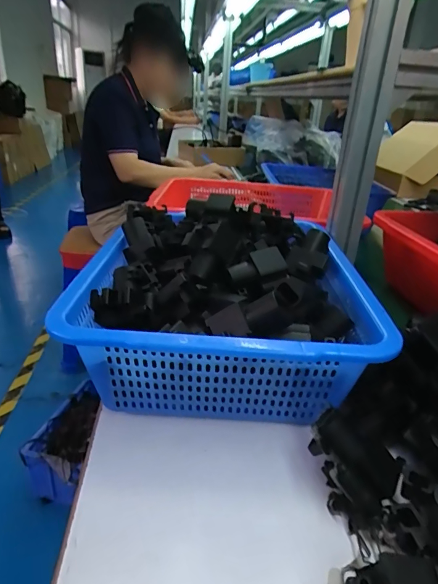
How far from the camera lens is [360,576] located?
9.53 inches

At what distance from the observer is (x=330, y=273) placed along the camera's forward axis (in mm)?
499

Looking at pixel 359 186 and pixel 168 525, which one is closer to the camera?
pixel 168 525

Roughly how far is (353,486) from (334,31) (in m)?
2.327

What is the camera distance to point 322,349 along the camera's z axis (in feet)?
1.041

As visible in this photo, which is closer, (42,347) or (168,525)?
(168,525)

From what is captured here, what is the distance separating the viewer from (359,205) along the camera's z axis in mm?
569

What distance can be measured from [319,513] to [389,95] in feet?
1.577

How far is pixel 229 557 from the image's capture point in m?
0.286

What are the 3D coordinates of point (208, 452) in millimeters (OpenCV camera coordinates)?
(-10, 147, 368)

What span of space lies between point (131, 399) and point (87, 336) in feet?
0.318

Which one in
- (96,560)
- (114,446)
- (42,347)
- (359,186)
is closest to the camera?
(96,560)

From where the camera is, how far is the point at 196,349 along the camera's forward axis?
12.23 inches

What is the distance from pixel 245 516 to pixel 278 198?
0.776 metres

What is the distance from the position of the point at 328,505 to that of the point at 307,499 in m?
0.017

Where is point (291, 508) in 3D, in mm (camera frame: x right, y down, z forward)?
(58, 173, 322)

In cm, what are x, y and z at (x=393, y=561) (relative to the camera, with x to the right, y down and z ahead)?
(10.3, 15.8, 23.6)

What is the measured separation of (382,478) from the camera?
1.062 ft

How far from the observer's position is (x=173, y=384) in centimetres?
36.5

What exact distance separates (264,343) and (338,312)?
0.111m

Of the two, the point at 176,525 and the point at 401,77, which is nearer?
the point at 176,525

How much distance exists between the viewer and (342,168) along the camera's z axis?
0.560m

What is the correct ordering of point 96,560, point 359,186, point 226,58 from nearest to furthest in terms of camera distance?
point 96,560 → point 359,186 → point 226,58
